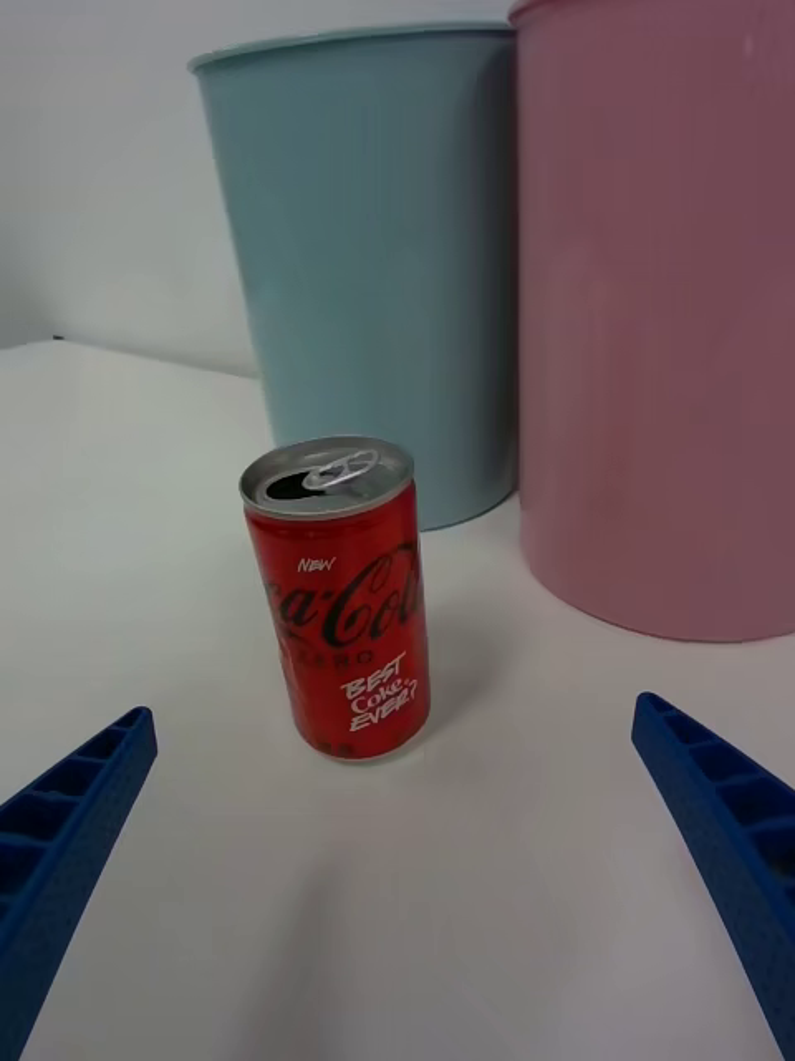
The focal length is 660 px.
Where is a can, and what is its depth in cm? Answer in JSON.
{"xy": [338, 547], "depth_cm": 17.8}
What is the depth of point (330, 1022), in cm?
16.2
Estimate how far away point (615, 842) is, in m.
0.196
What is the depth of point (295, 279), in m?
0.295
